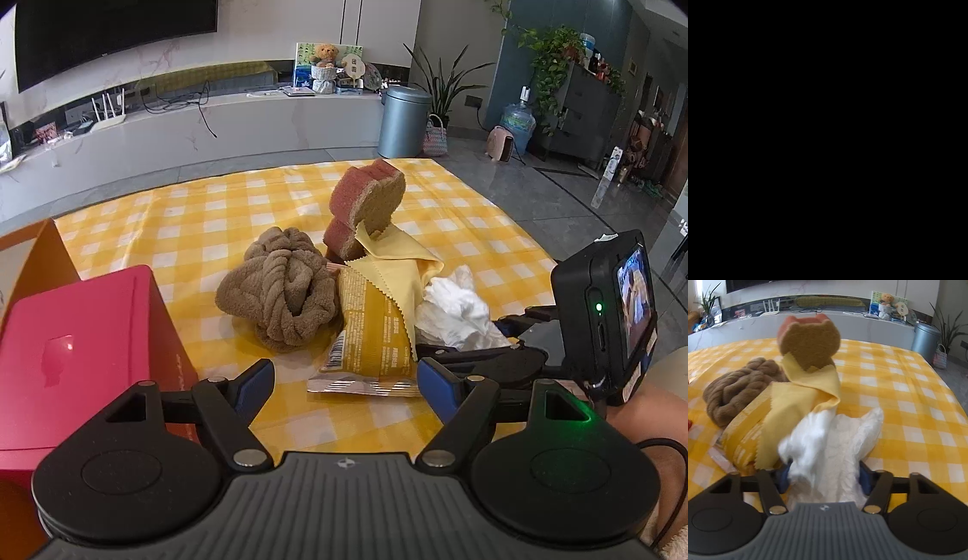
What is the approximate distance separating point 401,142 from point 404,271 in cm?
142.3

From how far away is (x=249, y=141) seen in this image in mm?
1381

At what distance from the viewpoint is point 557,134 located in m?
1.89

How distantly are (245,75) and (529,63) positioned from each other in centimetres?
200.6

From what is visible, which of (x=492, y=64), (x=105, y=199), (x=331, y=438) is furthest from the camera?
(x=492, y=64)

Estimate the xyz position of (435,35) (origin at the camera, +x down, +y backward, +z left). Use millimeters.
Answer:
(-1524, -1446, -539)

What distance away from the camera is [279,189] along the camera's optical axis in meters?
0.44

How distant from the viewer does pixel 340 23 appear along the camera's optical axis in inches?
49.88

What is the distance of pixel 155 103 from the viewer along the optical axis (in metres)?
1.21

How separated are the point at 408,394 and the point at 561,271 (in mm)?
144

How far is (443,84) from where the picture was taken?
5.139ft

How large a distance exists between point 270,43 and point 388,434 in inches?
68.71

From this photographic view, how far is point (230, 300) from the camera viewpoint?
23.2 centimetres

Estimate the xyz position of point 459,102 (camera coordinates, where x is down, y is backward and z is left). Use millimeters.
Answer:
(-1275, -1846, -780)

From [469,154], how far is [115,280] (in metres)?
2.04

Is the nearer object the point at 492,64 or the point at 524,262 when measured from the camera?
the point at 524,262

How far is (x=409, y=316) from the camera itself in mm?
233

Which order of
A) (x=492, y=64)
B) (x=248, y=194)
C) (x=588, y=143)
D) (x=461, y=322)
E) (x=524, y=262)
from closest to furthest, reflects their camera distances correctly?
(x=461, y=322)
(x=524, y=262)
(x=248, y=194)
(x=492, y=64)
(x=588, y=143)

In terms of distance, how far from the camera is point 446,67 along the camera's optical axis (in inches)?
63.93

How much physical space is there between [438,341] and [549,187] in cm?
196.0

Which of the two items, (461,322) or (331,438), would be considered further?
(461,322)

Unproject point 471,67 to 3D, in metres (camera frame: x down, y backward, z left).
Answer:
(-1.472, -1.659, -0.843)

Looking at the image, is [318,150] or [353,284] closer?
[353,284]
